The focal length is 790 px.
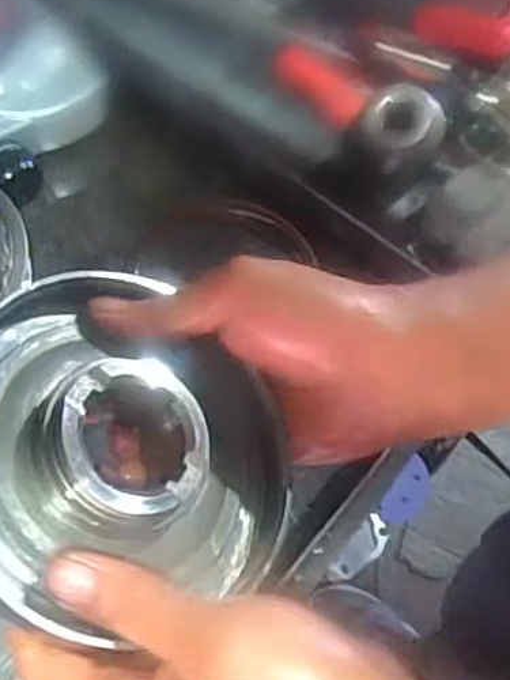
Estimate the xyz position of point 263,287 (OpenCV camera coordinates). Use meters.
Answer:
(0.003, -0.021, 0.306)

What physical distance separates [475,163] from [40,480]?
0.421 metres

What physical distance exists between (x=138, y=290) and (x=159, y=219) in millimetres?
205

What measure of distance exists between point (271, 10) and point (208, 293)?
40.5 cm

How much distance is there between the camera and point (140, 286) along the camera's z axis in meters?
0.319

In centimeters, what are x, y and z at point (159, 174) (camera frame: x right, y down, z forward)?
(-6.5, -11.2, 52.1)

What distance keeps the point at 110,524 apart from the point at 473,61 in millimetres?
467

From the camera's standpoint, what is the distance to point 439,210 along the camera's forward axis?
1.869ft

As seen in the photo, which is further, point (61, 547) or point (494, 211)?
point (494, 211)

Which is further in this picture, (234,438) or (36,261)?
(36,261)

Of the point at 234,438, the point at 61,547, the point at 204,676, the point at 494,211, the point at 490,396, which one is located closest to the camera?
the point at 204,676

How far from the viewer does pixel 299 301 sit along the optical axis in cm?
30.6

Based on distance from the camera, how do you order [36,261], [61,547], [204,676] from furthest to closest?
[36,261], [61,547], [204,676]

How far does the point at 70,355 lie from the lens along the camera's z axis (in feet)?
0.995

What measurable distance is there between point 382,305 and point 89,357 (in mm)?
117

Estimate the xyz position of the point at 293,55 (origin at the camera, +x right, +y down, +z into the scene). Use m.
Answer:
(0.029, -0.225, 0.615)

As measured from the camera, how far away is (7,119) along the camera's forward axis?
48.3 centimetres

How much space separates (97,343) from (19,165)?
0.224 m

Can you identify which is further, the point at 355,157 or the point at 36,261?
the point at 355,157

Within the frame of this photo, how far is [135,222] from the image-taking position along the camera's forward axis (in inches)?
20.24

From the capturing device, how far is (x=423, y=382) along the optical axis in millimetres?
307

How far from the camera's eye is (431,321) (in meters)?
0.310

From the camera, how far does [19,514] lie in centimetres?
26.8
